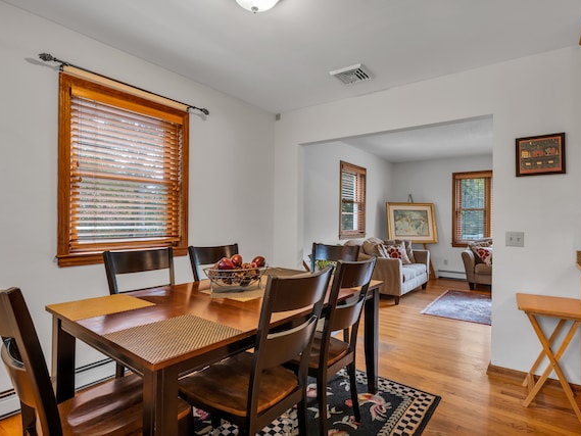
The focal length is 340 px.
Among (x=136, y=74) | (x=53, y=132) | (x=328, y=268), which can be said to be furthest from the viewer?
(x=136, y=74)

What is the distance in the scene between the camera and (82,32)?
2.35 metres

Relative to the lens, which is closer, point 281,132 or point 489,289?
point 281,132

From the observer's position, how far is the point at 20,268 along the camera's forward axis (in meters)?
2.11

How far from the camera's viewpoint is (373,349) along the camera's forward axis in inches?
89.2

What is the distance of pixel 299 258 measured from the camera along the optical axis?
3.91 m

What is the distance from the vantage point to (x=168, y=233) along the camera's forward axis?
297 centimetres

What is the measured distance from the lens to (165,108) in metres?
2.88

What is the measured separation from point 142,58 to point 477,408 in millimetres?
3506

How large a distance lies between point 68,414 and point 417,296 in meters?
4.98

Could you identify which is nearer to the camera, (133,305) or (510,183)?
(133,305)

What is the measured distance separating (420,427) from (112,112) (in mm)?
2963

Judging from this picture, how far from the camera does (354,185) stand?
6065 mm

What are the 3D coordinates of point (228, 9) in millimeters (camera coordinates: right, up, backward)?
(-380, 1273, -2061)

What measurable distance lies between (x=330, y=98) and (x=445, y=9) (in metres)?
1.58

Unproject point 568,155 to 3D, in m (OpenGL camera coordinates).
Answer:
(1.99, 0.44, -2.40)

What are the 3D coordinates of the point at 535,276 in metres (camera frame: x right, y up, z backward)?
(1.84, -0.44, -2.52)

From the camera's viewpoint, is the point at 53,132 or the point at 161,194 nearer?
the point at 53,132

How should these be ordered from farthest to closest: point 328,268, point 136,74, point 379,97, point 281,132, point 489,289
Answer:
point 489,289 → point 281,132 → point 379,97 → point 136,74 → point 328,268

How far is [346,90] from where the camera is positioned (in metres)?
3.29

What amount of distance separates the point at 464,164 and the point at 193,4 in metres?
6.33

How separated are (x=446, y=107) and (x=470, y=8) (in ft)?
3.26

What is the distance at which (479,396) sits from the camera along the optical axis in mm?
2286
